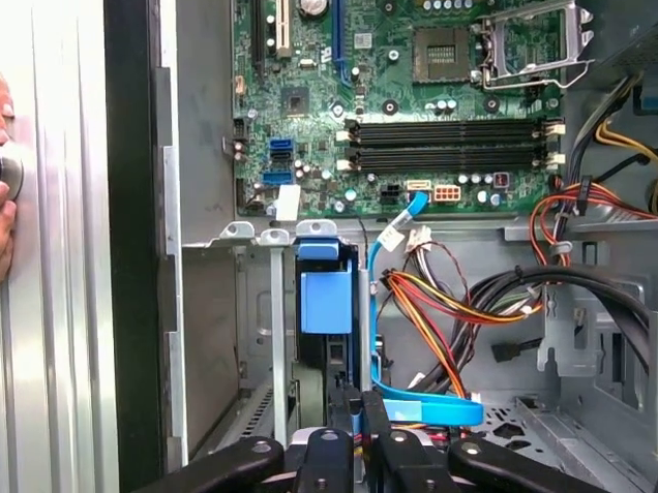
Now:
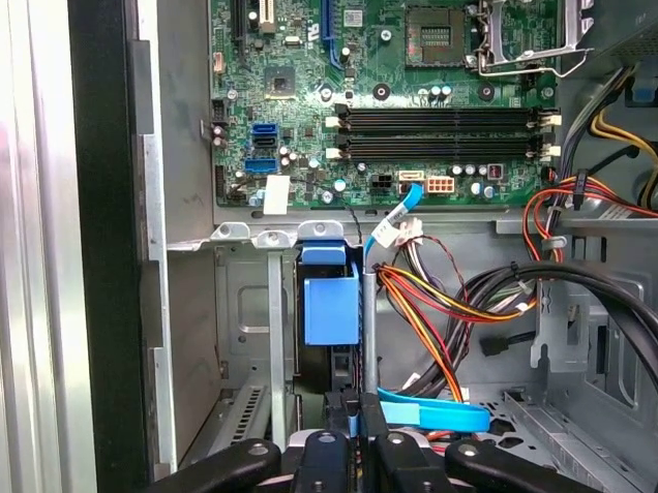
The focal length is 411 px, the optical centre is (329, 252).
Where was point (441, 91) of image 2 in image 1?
[447, 105]
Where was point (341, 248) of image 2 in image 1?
[335, 245]
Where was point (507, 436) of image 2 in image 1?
[515, 439]
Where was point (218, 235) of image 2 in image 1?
[227, 233]
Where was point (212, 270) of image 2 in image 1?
[232, 275]
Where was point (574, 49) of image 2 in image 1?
[575, 61]
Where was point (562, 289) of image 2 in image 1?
[568, 294]
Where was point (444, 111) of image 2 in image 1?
[450, 123]
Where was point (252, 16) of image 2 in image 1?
[270, 42]
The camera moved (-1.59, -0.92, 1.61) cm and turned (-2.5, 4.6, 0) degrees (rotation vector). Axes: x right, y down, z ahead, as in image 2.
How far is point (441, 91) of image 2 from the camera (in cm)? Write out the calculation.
Match in image 1: (447, 105)
Lens distortion: small
Without the rotation = (447, 105) rotated by (2.5, -4.6, 0) degrees = (414, 88)
Parallax in x = 414 - 441 = -27 px
Pixels from centre = 414 - 329 = 85 px
Depth = (focal length · move right - pixels from centre · move ahead) / parallax = (411 · (-1.59) - 85 · 1.61) / (-27) = (-653.49 - 136.85) / (-27) = -790.34 / (-27) = 29.3 cm
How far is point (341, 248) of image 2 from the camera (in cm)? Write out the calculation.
Match in image 1: (335, 245)
Lens distortion: small
Without the rotation = (335, 245) rotated by (2.5, -4.6, 0) degrees = (302, 227)
Parallax in x = 302 - 341 = -39 px
Pixels from centre = 302 - 329 = -27 px
Depth = (focal length · move right - pixels from centre · move ahead) / parallax = (411 · (-1.59) - (-27) · 1.61) / (-39) = (-653.49 - (-43.47)) / (-39) = -610.02 / (-39) = 15.6 cm
